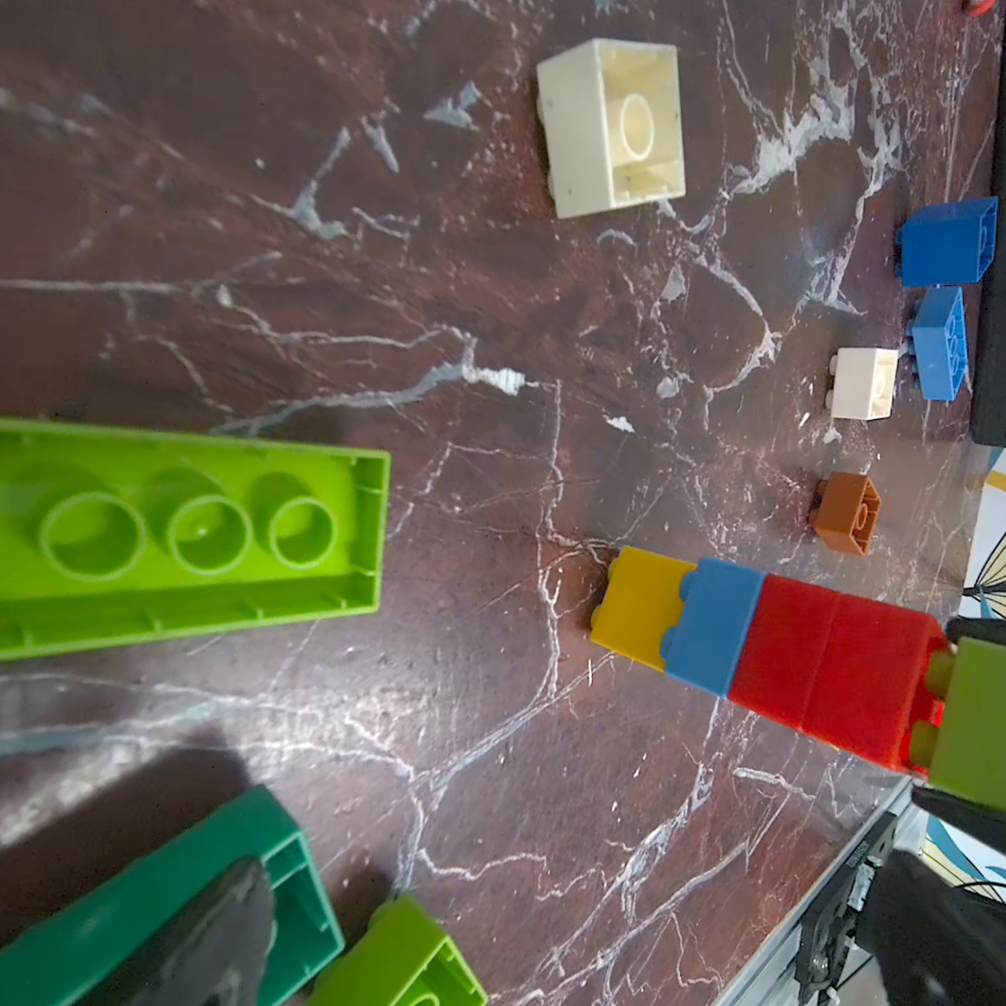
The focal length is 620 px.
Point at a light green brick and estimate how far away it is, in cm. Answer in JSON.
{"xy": [996, 731], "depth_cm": 12.8}
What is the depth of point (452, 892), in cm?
18.2
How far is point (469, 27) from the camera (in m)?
0.138
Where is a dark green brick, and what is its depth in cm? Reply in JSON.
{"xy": [94, 924], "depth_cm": 10.2}
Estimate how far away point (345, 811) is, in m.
0.150
